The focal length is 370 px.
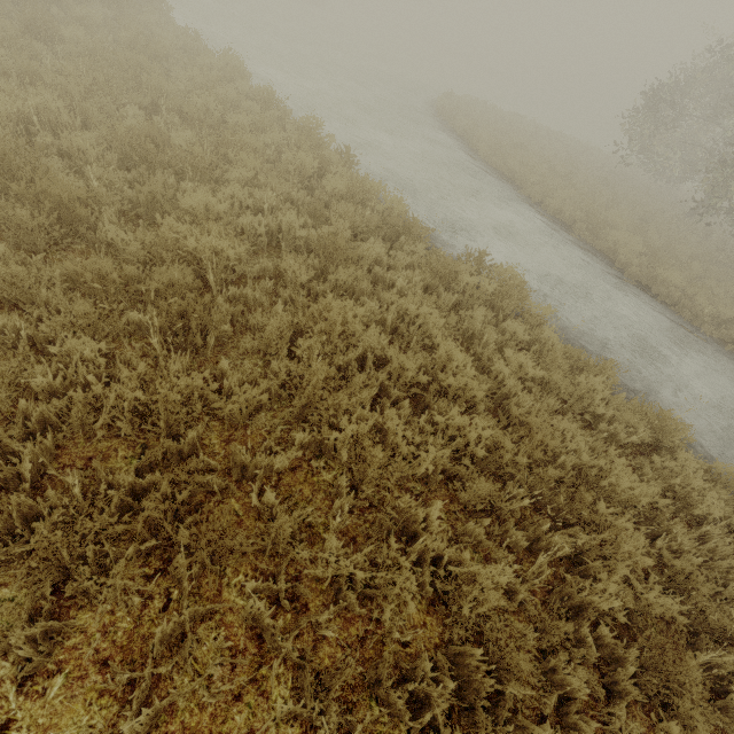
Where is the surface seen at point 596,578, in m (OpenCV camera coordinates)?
(2.09, 1.92, 3.33)

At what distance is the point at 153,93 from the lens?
729cm

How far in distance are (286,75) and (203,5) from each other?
10611 mm

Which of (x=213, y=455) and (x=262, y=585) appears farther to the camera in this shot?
(x=213, y=455)

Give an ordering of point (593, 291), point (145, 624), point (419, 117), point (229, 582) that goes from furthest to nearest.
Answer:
point (419, 117) > point (593, 291) > point (229, 582) > point (145, 624)

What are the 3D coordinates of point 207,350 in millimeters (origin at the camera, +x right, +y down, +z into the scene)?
(-1690, -176, 3877)

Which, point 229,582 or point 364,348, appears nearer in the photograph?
point 229,582

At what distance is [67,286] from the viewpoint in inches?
151

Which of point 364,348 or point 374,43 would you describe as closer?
point 364,348

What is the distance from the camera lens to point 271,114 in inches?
346

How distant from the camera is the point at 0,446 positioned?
2.57 meters

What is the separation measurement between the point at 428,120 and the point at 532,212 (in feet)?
27.6

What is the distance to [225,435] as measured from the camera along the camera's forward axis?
3400 mm

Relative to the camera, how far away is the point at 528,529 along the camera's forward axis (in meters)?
3.66

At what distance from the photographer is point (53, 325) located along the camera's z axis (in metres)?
3.21

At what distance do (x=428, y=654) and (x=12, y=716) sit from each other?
8.22 feet

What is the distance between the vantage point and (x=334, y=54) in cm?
2239

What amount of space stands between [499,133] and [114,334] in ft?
70.8

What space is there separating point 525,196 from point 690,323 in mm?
6845

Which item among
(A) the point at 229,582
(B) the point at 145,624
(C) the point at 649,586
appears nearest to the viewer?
(B) the point at 145,624

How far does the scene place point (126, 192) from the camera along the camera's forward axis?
4.61m

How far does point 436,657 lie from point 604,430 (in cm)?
400

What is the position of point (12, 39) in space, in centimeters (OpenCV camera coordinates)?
(-633, -584, 655)
